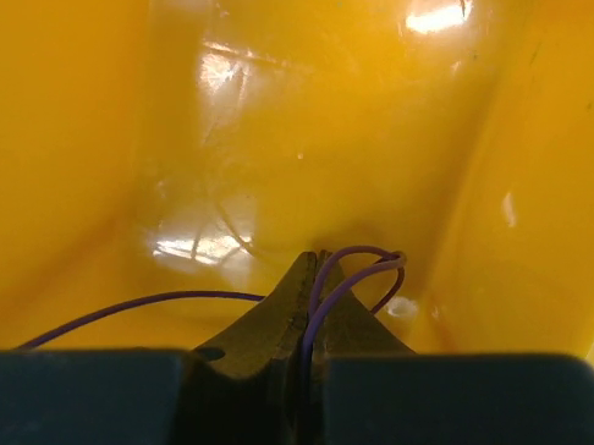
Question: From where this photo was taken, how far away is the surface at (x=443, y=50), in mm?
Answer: That's 138 mm.

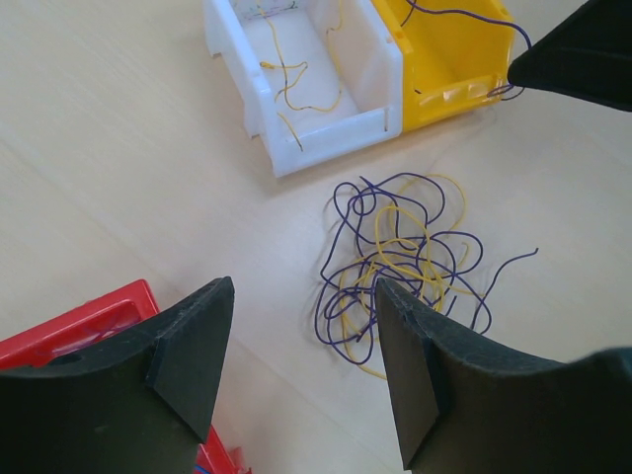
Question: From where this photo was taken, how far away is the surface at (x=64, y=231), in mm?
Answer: That's 286 mm.

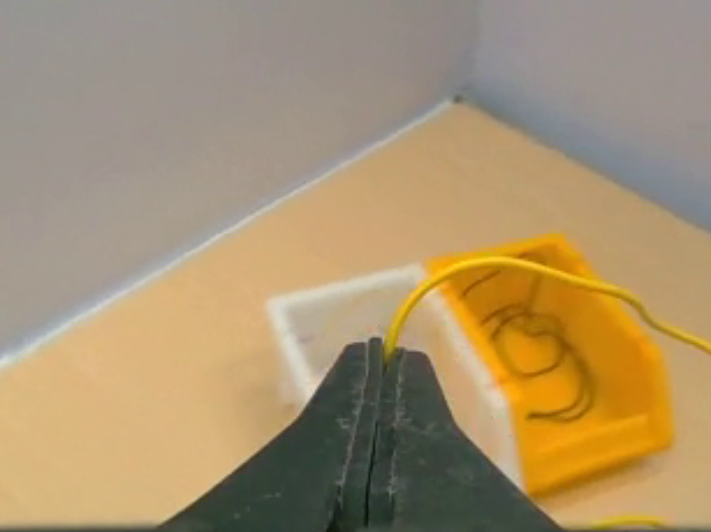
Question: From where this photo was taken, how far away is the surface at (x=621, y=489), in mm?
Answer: That's 617 mm.

